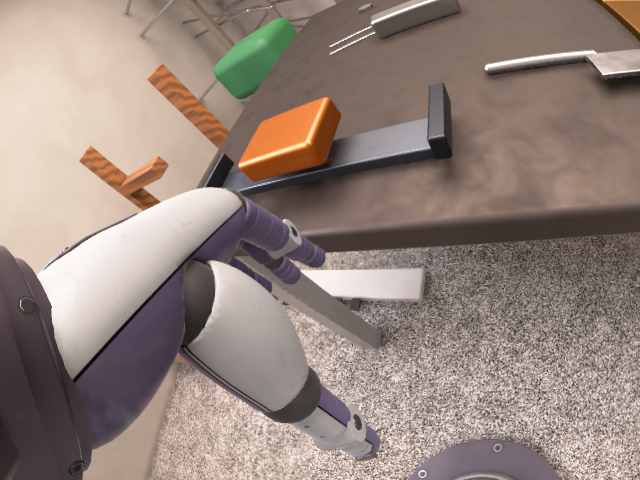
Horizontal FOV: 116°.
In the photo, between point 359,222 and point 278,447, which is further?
point 278,447

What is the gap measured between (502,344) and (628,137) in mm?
872

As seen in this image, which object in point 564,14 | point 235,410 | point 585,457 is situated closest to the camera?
point 564,14

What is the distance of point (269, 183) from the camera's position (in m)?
0.47

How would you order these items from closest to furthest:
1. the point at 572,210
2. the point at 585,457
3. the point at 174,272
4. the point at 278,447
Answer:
the point at 174,272
the point at 572,210
the point at 585,457
the point at 278,447

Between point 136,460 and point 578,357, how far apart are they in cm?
218.5

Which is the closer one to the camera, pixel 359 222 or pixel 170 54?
pixel 359 222

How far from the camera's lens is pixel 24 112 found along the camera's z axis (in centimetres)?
98.3

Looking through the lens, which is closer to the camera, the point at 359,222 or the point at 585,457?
the point at 359,222

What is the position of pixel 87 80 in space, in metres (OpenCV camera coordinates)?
(-1.284, -0.881, 1.259)

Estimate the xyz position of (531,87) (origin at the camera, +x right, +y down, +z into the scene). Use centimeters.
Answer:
(27.0, -19.4, 30.8)

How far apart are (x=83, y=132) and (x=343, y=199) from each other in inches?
64.58

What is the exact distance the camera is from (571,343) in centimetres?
75.0

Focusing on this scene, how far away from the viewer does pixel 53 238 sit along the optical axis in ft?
3.78

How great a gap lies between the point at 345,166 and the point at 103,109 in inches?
66.49

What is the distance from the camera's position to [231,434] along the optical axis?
1.25m

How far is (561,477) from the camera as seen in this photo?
0.55m

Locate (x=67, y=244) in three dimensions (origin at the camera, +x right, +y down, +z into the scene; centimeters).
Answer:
(-124.5, 2.2, 121.4)

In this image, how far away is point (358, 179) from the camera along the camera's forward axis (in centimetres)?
38.9

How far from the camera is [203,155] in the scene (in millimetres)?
1947

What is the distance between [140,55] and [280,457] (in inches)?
90.39

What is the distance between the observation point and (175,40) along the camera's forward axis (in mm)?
1720

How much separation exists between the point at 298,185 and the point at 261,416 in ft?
3.87
